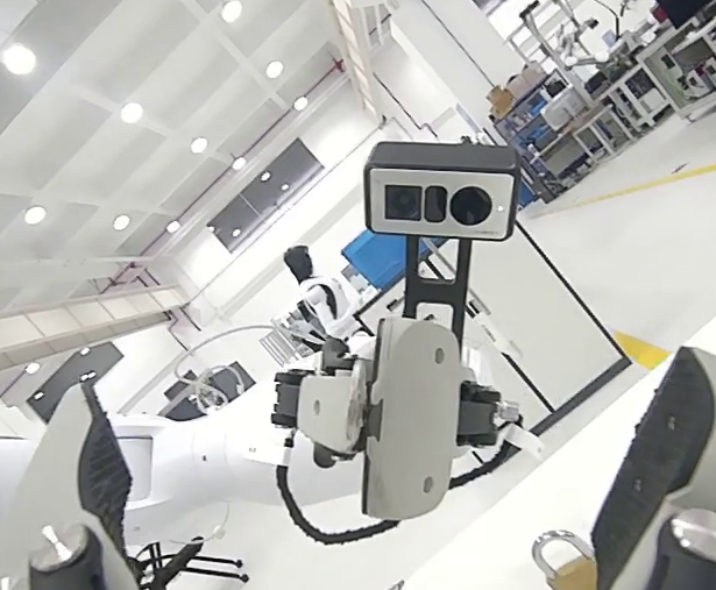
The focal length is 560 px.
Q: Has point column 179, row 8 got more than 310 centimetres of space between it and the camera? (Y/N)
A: Y
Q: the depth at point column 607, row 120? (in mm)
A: 6344
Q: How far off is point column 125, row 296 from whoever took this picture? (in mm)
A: 6429
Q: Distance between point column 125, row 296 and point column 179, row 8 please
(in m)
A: 3.194
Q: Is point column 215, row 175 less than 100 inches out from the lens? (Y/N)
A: N
